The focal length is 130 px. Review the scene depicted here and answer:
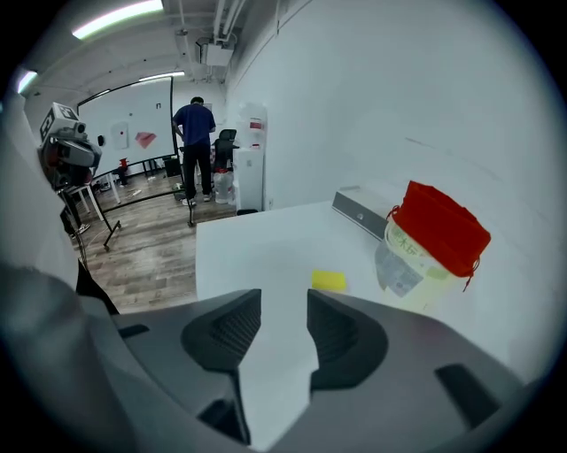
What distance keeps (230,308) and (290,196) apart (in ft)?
3.23

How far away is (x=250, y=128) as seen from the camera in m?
1.09

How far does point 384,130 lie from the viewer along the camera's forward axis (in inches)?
13.40

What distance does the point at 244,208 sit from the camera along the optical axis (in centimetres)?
152.5

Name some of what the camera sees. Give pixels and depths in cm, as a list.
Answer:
- yellow block (330, 280): 21.6 cm

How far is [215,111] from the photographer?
3038 mm

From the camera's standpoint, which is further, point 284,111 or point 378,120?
point 284,111

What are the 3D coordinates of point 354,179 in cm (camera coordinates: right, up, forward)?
(29.7, 19.6, 50.8)

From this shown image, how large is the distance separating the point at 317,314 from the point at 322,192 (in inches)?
27.00

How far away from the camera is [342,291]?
0.21 metres

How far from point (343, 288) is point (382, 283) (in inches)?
3.35

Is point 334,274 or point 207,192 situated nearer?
point 334,274

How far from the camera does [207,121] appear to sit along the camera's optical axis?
1306mm

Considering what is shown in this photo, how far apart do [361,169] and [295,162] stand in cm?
50.5

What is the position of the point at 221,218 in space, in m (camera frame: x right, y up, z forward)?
(-0.806, 0.095, 1.608)

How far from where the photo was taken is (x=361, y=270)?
0.824 ft

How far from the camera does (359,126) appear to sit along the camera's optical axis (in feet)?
1.38

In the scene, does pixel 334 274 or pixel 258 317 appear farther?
pixel 334 274
